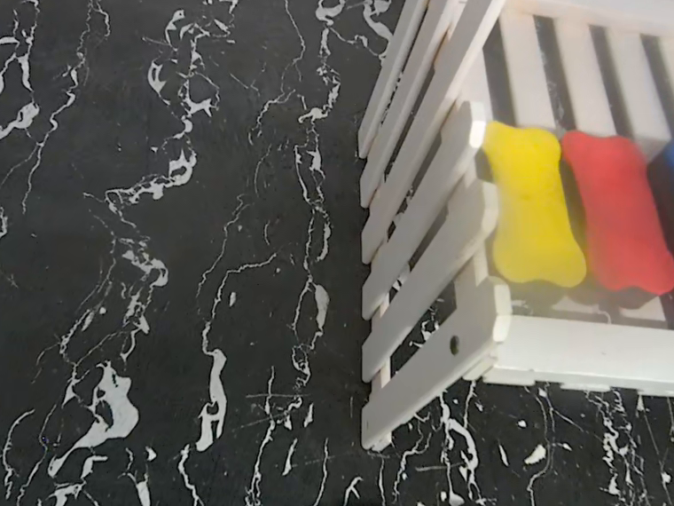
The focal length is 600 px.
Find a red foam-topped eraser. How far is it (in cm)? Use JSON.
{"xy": [633, 262], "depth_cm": 22.9}
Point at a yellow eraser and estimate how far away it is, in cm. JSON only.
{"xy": [532, 247], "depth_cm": 22.5}
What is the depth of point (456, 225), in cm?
22.9
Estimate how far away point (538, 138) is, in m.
0.252
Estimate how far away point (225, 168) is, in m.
0.400
